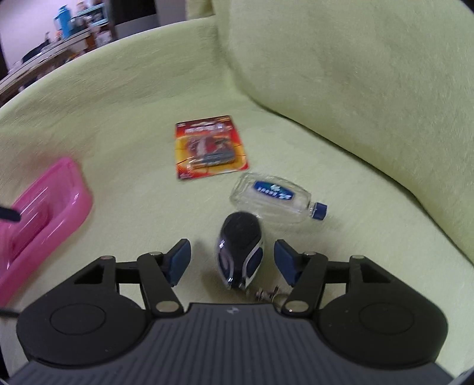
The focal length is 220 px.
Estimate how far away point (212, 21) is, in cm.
33.8
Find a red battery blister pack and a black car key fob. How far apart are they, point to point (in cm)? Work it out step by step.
Red battery blister pack: pixel (210, 146), depth ≈ 26.2 cm
Black car key fob: pixel (238, 248), depth ≈ 12.6 cm
Difference in the image plane ≈ 9.2 cm
Depth difference = 26.2 − 12.6 = 13.6 cm
Distance = √(difference in the image plane² + depth difference²) = √(9.2² + 13.6²) = 16.4 cm
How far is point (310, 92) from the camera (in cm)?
23.0
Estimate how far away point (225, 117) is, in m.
0.31
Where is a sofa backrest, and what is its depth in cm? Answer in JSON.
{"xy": [355, 74], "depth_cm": 16.5}
